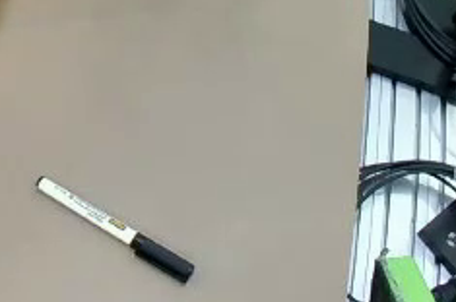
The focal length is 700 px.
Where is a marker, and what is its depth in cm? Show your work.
Position in the image: (148, 250)
Edges: (38, 184), (189, 274)
Apparent span = sqrt((189 - 38)^2 + (274 - 184)^2) = 176 px
Physical span ≈ 13.5 cm
Distance from the camera = focal length * physical span / apparent span = 700 * 13.5 / 176 = 53.7 cm
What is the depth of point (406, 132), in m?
0.729
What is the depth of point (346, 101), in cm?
58.0
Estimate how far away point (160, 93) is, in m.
0.582
